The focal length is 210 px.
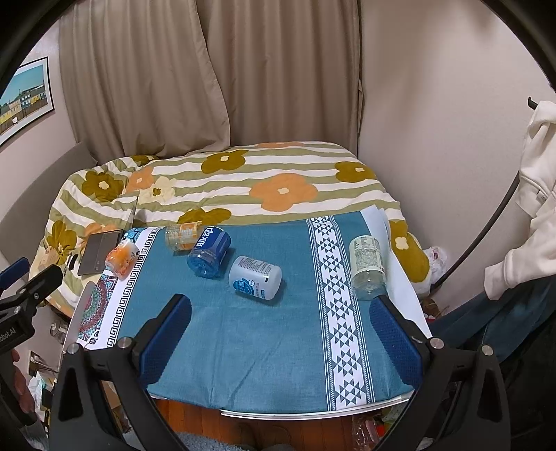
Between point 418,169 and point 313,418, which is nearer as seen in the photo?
point 313,418

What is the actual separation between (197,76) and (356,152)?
1220 mm

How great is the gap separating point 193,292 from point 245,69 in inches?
53.41

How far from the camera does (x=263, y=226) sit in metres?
0.507

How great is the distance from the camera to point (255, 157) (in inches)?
44.90

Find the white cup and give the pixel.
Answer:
[254,277]

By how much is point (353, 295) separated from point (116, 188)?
1.429 m

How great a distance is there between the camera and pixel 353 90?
3.713 feet

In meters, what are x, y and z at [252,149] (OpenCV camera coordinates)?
(-0.162, -0.531, 1.227)

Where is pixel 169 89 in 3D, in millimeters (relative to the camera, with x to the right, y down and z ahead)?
(-717, -966, 1016)

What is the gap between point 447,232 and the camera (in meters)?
0.668

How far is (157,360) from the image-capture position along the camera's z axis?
0.221 ft

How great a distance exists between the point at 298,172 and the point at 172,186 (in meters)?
0.683

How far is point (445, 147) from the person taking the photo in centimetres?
60.1

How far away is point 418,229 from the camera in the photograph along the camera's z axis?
86.4 centimetres

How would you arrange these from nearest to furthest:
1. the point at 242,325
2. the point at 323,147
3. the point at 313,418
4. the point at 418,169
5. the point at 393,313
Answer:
the point at 393,313 → the point at 313,418 → the point at 242,325 → the point at 418,169 → the point at 323,147

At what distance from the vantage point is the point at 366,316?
33.1 centimetres

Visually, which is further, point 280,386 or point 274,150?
point 274,150
